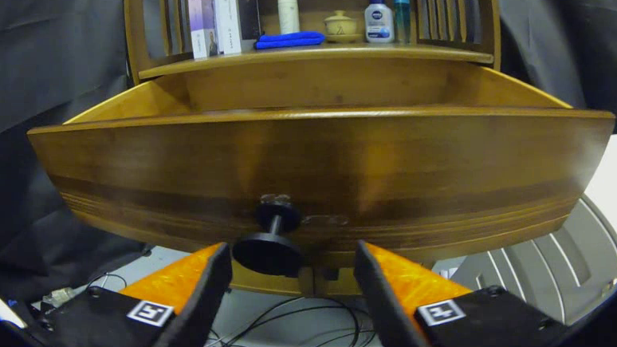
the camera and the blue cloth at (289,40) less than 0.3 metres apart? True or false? False.
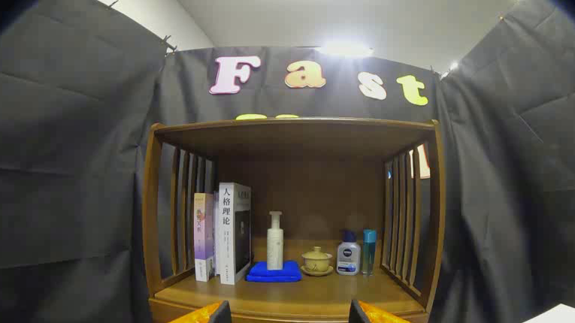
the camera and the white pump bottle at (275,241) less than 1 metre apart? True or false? True.
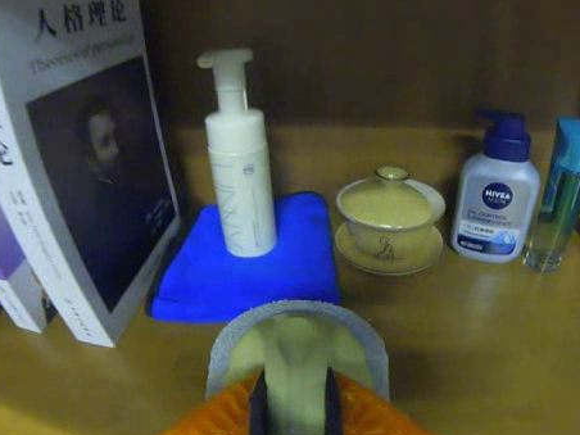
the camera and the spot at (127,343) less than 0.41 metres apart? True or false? True.
